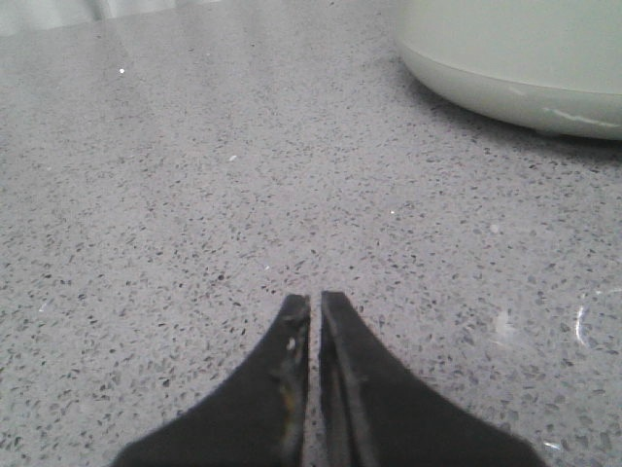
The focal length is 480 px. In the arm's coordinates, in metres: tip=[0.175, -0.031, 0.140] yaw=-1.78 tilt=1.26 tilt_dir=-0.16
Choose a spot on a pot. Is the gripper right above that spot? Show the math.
Pot: at (515, 69)
Spot straight below the gripper: (322, 429)
Gap right in the picture ~ 0.093 m
Gap up in the picture ~ 0.137 m
Picture right, in the arm's axes = (cos(yaw), sin(yaw)) = (cos(-1.78), sin(-1.78)) = (-0.208, -0.978)
Picture up, in the arm's axes = (-sin(yaw), cos(yaw)) = (0.978, -0.208)
Move = gap right * picture right + gap up * picture up = 0.093 * (-0.208, -0.978) + 0.137 * (0.978, -0.208) = (0.115, -0.119) m
Target = tip + move = (0.175, -0.031) + (0.115, -0.119) = (0.290, -0.150) m
Length of the move = sqrt(0.115**2 + (-0.119)**2) = 0.165 m
Lined up (within 0.02 m)? 0.165 >= 0.02, so no
